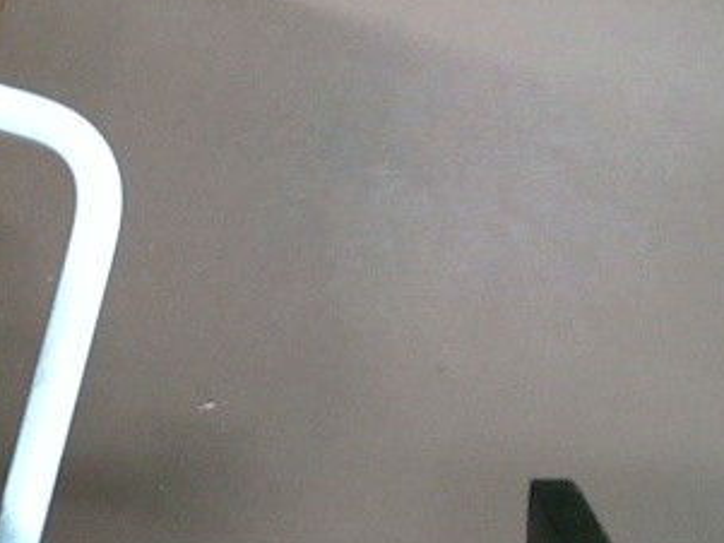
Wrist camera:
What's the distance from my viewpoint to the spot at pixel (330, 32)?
The camera is 11.7in from the spot at pixel (330, 32).
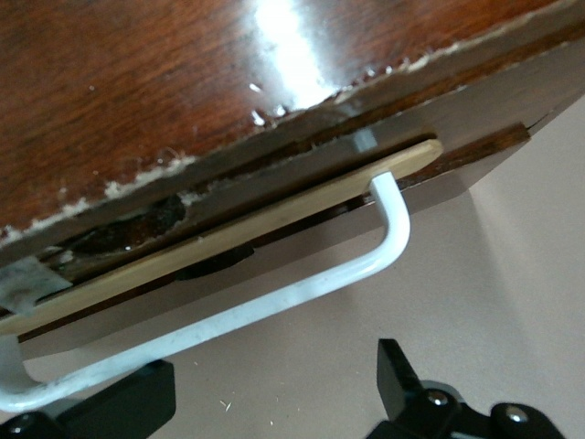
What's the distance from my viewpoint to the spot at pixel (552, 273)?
The camera is 10.1in from the spot at pixel (552, 273).
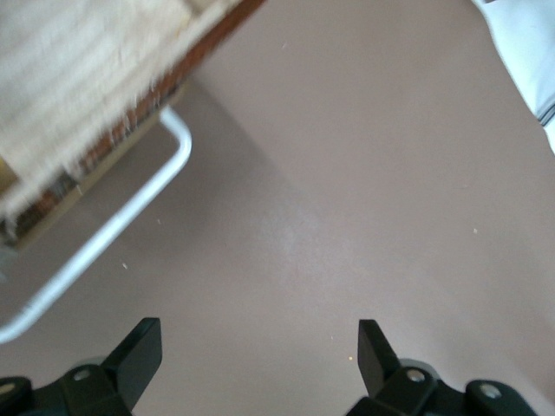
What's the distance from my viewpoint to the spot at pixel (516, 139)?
The camera is 20.8in from the spot at pixel (516, 139).
